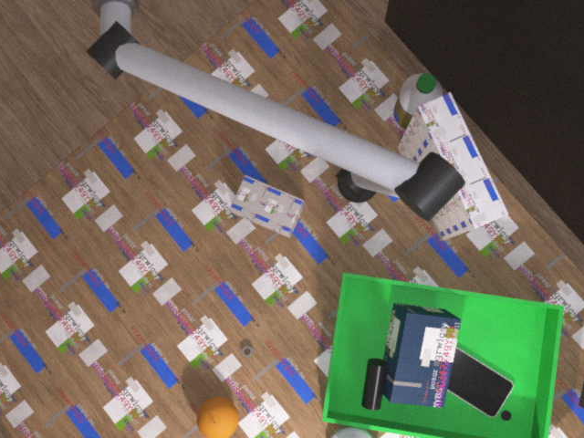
Distance of the cylinder near (374,383) relative to the box near (420,355) (centimeters)? Answer: roughly 10 cm
Identify the one closer to the camera: the box near (420,355) or the point at (156,55). Answer: the point at (156,55)
how far is the point at (41,146) from the phone near (478,384) in real life
(Unit: centimeters) Answer: roughly 162 cm
Distance of the point at (581,261) from the lens (centimeters)? Answer: roughly 216 cm
